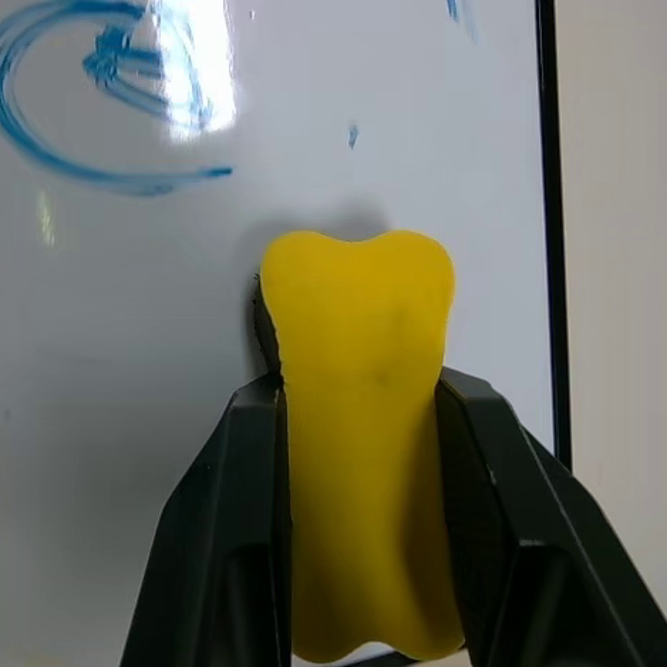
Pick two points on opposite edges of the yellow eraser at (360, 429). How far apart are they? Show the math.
Actual size ≈ 5.9 cm
Edge pixels: (356, 242), (366, 642)
Size in the image = sqrt((366 - 356)^2 + (642 - 242)^2) = 400 px
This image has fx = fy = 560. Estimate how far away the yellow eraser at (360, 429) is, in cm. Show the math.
Depth = focal length * actual size / size in the image = 560 * 5.9 / 400 = 8.3 cm
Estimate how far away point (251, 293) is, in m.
0.101
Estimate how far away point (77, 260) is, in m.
0.093
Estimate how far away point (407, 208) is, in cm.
10.6
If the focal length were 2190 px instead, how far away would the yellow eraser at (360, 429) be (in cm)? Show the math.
Depth = focal length * actual size / size in the image = 2190 * 5.9 / 400 = 32.3 cm
